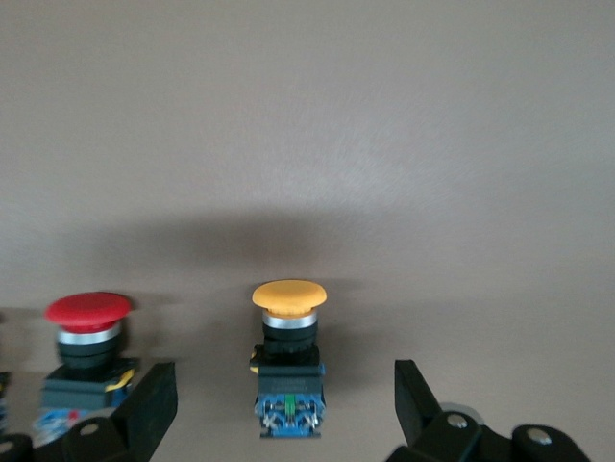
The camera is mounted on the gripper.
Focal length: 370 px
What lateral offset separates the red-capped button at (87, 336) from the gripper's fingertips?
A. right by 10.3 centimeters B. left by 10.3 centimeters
B
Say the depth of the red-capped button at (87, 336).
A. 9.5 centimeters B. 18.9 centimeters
B
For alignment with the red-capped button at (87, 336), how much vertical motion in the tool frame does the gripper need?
Up by 0.4 centimeters
